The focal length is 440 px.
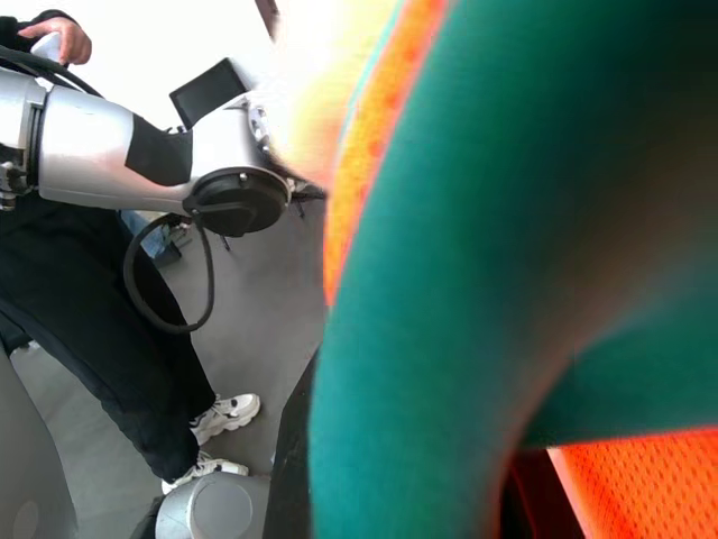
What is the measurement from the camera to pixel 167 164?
282 mm

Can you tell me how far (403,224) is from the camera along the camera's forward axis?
47mm

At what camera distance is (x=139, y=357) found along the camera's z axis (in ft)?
3.043

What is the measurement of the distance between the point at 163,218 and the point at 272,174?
99 mm

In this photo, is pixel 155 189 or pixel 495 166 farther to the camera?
pixel 155 189

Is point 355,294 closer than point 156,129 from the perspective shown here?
Yes

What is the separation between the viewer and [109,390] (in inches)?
35.90

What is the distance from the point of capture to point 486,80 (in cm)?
3.9

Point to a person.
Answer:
(101,304)

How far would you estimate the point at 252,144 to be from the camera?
29.3 centimetres

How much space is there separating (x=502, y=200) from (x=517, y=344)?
1.8 centimetres

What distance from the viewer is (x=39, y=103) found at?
248 mm

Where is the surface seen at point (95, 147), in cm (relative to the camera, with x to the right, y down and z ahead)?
(-15.2, -7.2, 25.9)

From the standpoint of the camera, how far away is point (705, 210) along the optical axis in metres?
0.051

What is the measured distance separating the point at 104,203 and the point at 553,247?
0.965 feet

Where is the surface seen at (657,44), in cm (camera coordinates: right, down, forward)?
(3.1, -2.3, 4.5)
